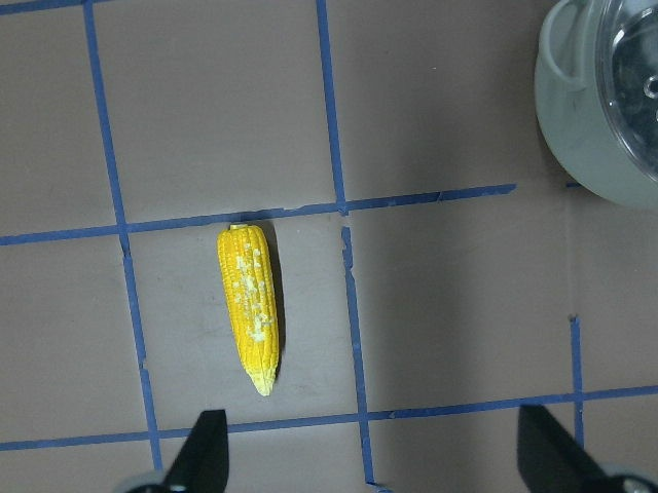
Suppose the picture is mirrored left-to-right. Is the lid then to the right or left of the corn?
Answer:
left
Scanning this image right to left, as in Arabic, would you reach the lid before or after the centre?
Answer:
before
